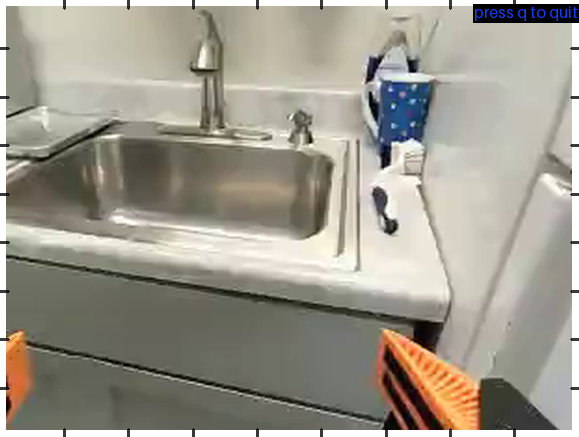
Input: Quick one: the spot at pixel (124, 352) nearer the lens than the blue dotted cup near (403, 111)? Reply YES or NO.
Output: YES
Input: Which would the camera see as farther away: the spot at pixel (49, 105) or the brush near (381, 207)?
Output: the spot at pixel (49, 105)
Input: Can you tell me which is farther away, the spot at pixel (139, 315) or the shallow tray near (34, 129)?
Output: the shallow tray near (34, 129)
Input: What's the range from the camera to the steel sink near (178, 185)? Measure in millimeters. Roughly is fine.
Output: roughly 935 millimeters
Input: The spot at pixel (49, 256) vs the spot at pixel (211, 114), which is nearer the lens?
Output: the spot at pixel (49, 256)
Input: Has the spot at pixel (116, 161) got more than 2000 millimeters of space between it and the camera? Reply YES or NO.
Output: NO
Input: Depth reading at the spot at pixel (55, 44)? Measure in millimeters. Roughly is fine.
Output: roughly 997 millimeters
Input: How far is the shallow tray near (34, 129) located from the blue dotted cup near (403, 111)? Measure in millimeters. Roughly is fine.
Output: roughly 760 millimeters
